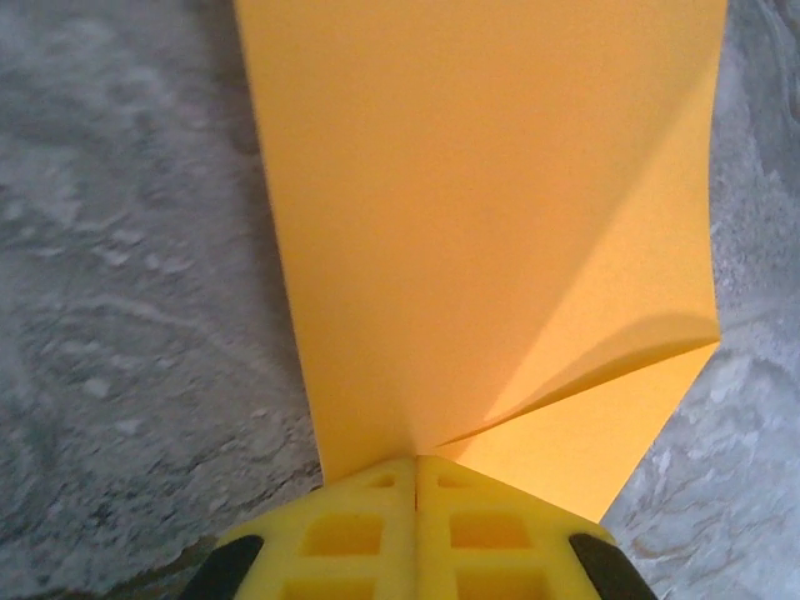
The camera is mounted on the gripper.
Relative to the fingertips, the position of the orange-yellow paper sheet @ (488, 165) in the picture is higher.
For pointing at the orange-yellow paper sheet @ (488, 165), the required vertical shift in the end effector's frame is up.
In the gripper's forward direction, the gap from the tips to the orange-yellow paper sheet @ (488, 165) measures 1.7 centimetres.
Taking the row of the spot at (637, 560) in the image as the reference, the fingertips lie above it.
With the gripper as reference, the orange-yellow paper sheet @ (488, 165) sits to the right.
